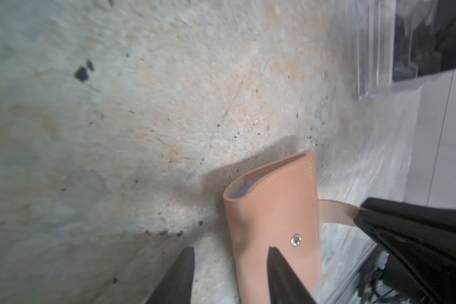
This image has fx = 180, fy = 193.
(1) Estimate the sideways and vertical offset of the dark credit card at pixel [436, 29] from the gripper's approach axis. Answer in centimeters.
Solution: Right by 20.8 cm, up by 10.7 cm.
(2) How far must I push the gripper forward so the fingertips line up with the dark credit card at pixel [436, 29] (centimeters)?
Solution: About 15.4 cm.
